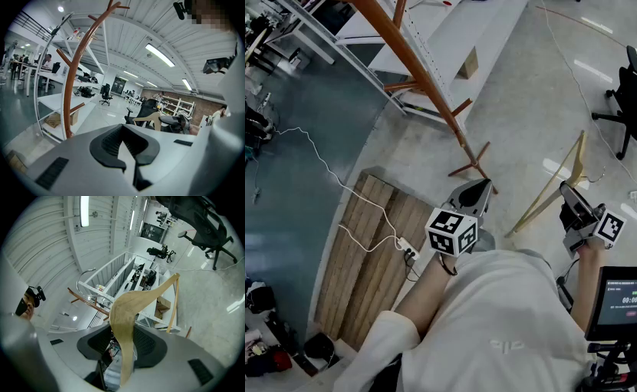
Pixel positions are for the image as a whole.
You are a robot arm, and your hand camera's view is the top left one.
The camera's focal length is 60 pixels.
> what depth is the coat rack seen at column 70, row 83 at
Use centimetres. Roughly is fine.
20 cm
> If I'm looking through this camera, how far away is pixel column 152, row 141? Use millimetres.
51 mm
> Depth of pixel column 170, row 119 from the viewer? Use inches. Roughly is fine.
6 in
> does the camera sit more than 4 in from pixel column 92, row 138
Nope
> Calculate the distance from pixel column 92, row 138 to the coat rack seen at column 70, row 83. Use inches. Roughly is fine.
11 in
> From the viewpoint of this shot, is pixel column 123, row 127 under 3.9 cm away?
Nope
